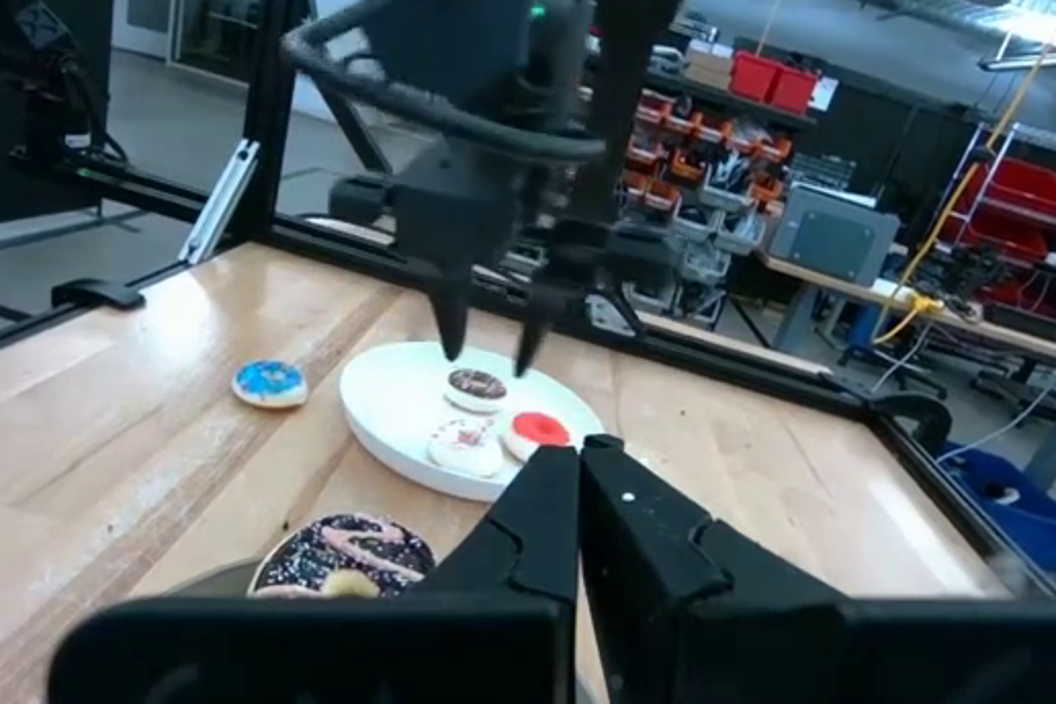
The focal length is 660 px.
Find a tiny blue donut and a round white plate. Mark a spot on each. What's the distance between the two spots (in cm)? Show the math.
Tiny blue donut: pixel (269, 383), depth ≈ 44.5 cm
Round white plate: pixel (396, 375), depth ≈ 49.2 cm
Difference in the image plane ≈ 7.8 cm
Depth difference = 49.2 - 44.5 = 4.7 cm
Total distance = √(difference in the image plane² + depth difference²) = √(7.8² + 4.7²) = 9.1 cm
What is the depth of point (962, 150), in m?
3.50
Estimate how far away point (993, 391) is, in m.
3.56
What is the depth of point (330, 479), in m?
0.38
